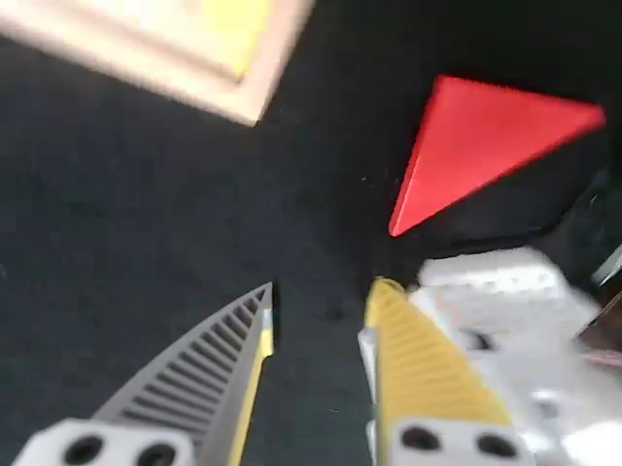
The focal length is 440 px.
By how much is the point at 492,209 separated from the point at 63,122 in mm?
183

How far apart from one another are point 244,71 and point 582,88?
5.25 inches

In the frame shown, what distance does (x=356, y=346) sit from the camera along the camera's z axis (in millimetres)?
238

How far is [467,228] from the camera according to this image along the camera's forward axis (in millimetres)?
205

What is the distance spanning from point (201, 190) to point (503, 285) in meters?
0.142

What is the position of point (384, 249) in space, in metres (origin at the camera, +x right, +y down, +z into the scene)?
(0.040, 0.011, 0.208)

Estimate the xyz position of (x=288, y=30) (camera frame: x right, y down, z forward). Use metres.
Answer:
(-0.004, -0.068, 0.154)

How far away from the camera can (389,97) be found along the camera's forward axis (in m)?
0.173

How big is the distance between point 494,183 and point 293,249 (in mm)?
94

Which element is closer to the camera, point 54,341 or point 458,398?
point 458,398

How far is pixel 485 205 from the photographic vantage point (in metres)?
0.200

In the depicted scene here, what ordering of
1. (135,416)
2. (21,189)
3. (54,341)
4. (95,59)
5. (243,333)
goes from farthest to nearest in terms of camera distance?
(54,341) → (21,189) → (95,59) → (243,333) → (135,416)

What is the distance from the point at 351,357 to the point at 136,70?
17.5 centimetres

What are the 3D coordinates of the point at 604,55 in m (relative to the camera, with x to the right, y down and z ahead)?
(0.117, -0.066, 0.170)

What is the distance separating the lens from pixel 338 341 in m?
0.236

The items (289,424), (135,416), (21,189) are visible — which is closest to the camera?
(135,416)

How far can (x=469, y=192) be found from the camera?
18.8cm

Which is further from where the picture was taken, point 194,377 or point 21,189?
point 21,189

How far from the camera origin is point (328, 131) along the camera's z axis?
0.179 m

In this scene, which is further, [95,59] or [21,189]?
[21,189]

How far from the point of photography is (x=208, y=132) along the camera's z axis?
0.578 feet

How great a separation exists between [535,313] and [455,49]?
0.128 meters

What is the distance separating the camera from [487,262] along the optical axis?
0.205 metres
